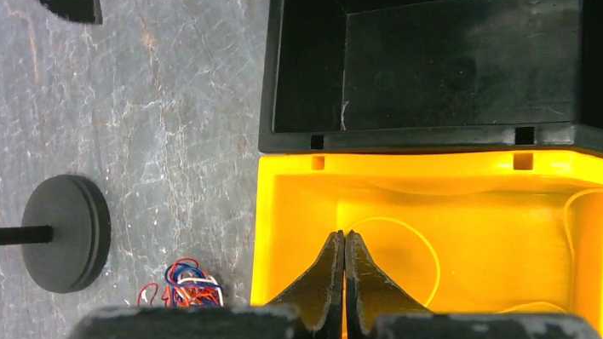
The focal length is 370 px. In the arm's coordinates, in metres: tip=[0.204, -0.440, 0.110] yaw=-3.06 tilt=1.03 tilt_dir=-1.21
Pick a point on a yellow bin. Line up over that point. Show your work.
Yellow bin: pixel (269, 228)
Where the gripper would land: (407, 237)
Offset right in the image ≈ -0.049 m
Offset up in the image ≈ 0.006 m
Image right, in the arm's axes = (cos(yaw), sin(yaw)) = (cos(-3.06), sin(-3.06)) = (-0.997, -0.082)
Image up, in the arm's axes = (-sin(yaw), cos(yaw)) = (0.082, -0.997)
Move = offset right × image right + offset up × image up = -0.049 × (-0.997, -0.082) + 0.006 × (0.082, -0.997) = (0.049, -0.002) m
Target = tip + move = (0.204, -0.440) + (0.049, -0.002) = (0.253, -0.442) m
Distance to move = √(0.049² + (-0.002)²) = 0.049 m
Lined up before the move (within 0.02 m)? 0.049 ≥ 0.02, so no
